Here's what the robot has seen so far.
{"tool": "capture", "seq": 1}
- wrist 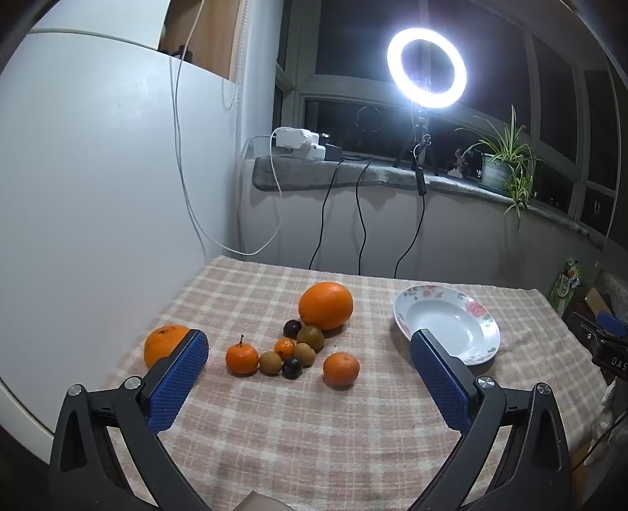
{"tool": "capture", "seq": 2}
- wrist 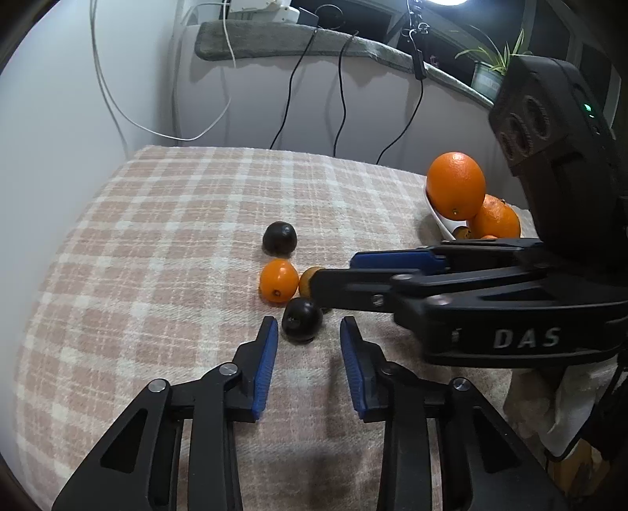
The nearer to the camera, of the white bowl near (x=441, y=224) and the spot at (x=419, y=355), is the spot at (x=419, y=355).
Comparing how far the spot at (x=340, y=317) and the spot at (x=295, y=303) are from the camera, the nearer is the spot at (x=295, y=303).
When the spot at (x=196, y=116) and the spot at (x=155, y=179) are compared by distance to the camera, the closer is the spot at (x=155, y=179).
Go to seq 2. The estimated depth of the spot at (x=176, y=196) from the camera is 0.196 m.
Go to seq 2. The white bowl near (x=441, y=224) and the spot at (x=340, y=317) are 0.123 m apart.
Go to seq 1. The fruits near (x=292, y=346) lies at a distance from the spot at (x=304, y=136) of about 0.461 m.
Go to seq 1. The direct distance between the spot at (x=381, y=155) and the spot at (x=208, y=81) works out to 1.122 m.
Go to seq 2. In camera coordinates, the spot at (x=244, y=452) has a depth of 0.085 m.
